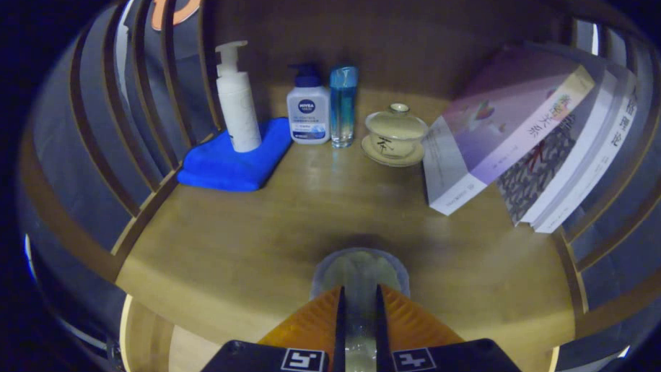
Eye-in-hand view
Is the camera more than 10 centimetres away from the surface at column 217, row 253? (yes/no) Yes.
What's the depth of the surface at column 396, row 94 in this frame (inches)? Close to 11.5 inches.
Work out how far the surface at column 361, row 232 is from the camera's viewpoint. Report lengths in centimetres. Roughly 21.8 centimetres.
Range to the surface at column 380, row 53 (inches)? About 9.9 inches from the camera.
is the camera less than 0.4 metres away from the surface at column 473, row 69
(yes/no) Yes.
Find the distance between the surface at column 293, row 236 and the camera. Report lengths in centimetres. Close to 21.7 centimetres.
